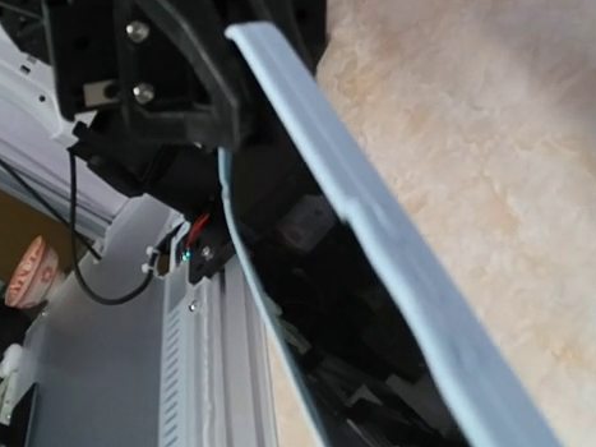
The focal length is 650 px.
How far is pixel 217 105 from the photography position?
0.164 meters

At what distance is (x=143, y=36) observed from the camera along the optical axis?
0.635ft

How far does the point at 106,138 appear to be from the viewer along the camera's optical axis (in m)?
0.523

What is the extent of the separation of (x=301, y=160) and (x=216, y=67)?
0.035 meters

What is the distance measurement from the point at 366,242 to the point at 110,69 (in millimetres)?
149

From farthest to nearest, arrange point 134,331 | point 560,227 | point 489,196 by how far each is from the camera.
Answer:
point 134,331, point 489,196, point 560,227

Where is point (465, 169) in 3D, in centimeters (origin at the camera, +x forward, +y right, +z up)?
(36.3, 9.5, 3.1)

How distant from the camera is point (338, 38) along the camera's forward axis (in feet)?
1.943

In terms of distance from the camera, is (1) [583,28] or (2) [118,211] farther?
(2) [118,211]

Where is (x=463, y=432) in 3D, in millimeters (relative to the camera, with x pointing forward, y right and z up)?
(89, 24, -30)

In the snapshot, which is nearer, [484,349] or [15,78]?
[484,349]

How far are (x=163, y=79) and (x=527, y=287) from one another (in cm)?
18.7

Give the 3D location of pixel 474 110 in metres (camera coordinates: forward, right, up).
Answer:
(0.383, 0.107, 0.068)

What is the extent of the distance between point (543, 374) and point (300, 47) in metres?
0.175

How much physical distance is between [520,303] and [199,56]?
19.4 cm

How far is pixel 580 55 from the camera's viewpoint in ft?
1.084

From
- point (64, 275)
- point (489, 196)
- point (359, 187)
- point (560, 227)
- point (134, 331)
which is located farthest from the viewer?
point (64, 275)

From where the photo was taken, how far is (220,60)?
16.1 cm

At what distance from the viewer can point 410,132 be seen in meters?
0.426

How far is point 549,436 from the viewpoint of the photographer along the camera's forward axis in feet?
0.269

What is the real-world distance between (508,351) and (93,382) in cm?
49.1

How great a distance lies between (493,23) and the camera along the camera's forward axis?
1.344 ft

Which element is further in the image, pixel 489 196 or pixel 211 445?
pixel 211 445
